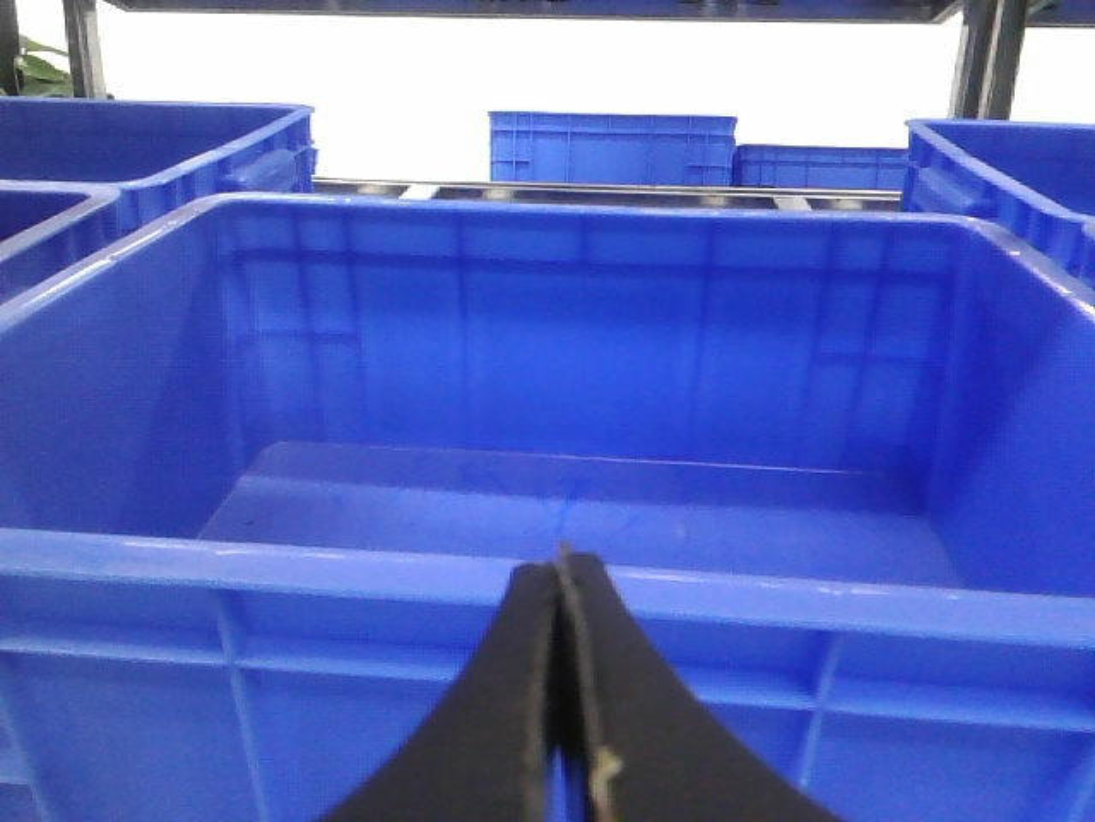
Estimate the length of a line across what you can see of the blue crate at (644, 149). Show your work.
True span ≈ 42.2 cm
Edges: (491, 145), (732, 152)
Apparent span = √((732 - 491)² + (152 - 145)²) = 241 px
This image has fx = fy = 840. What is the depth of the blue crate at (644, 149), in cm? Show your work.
Depth = focal length × true span / apparent span = 840 × 42.2 / 241 = 147.1 cm
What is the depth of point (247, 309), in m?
0.50
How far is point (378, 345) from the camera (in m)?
0.51
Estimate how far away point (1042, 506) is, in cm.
36.0
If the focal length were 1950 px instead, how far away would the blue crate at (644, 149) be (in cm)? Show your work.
Depth = focal length × true span / apparent span = 1950 × 42.2 / 241 = 341.5 cm
